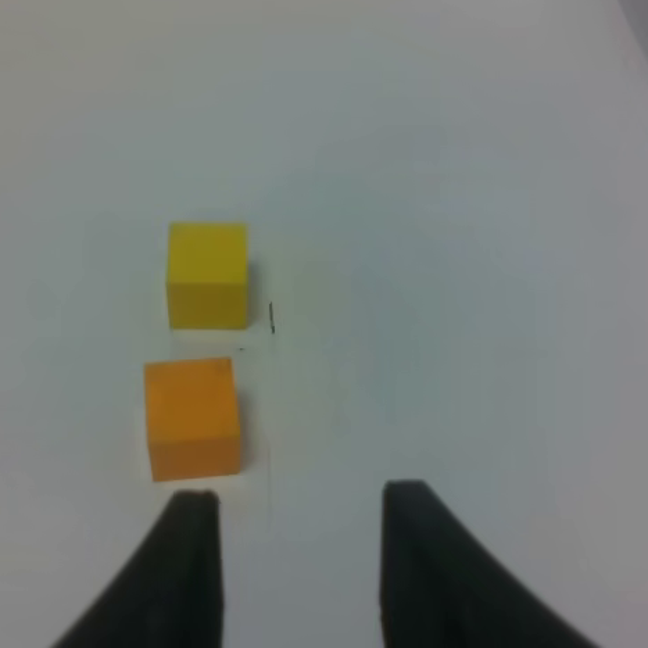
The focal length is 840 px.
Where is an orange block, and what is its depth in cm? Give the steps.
Position in the image: (190, 416)
Endpoints: (187, 359), (197, 478)
Size in the image = √((197 - 187)² + (478 - 359)²) = 119 px
Real size ≈ 5.2 cm
Depth = focal length · real size / size in the image = 840 · 5.2 / 119 = 36.7 cm
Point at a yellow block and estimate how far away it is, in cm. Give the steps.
Position in the image: (208, 274)
Endpoints: (208, 224), (208, 329)
Size in the image = 329 - 224 = 105 px
Real size ≈ 5.2 cm
Depth = focal length · real size / size in the image = 840 · 5.2 / 105 = 41.6 cm
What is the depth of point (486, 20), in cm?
60.6
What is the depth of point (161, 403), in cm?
36.1
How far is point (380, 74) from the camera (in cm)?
56.1
